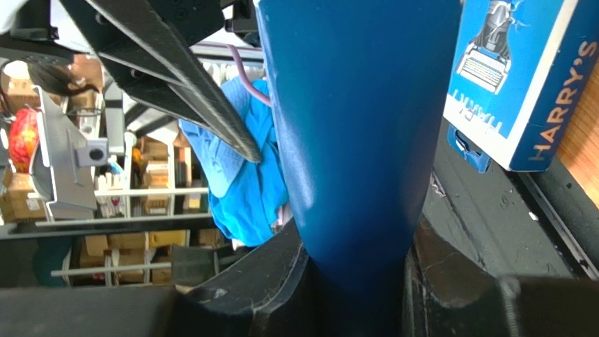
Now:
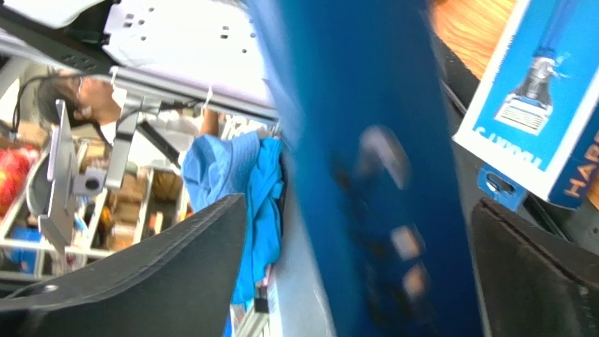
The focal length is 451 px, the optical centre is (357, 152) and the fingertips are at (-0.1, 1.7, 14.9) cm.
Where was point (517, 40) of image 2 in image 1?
out of view
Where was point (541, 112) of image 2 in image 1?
[500, 67]
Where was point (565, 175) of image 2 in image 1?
[527, 142]
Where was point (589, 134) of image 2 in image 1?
[549, 96]
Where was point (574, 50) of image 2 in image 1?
out of view
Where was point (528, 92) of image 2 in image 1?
[487, 43]
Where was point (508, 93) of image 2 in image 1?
[468, 43]
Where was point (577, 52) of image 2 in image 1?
out of view
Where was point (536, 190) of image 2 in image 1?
[498, 158]
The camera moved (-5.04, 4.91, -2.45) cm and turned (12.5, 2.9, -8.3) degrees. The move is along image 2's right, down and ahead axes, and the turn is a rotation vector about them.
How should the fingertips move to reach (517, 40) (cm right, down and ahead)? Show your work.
In image 1: out of view, so can't triangulate
Depth by eye ≈ 34.5 cm
Right of the camera ≈ 12.4 cm
Down from the camera ≈ -8.7 cm
From the fingertips = (right, down, depth) - fingertips = (12.4, -8.7, 34.5) - (-0.1, 1.7, 14.9) = (12.5, -10.4, 19.6) cm
Is that point where the fingertips would close? no
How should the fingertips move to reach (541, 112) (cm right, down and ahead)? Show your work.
In image 1: (500, 67)
Lens distortion: small
With the camera's turn undone = (500, 67) rotated by (-12.5, -2.9, 8.3) degrees = (477, 186)
Shift in y = 186 - 112 = 74 px
Pixels from centre = 186 - 152 = 34 px
Depth = (focal length * move down - pixels from centre * move ahead) / shift = (451 * 4.91 - 34 * (-2.45)) / 74 = (2214.41 - (-83.3)) / 74 = 2297.71 / 74 = 31.1 cm
Right of the camera = (x - centre x) * depth / focal length = (541 - 357) * 31.1 / 451 = 12.7 cm
Down from the camera = (y - centre y) * depth / focal length = (112 - 152) * 31.1 / 451 = -2.8 cm
From the fingertips = (right, down, depth) - fingertips = (12.7, -2.8, 31.1) - (-0.1, 1.7, 14.9) = (12.8, -4.5, 16.2) cm
Is that point where the fingertips would close? no
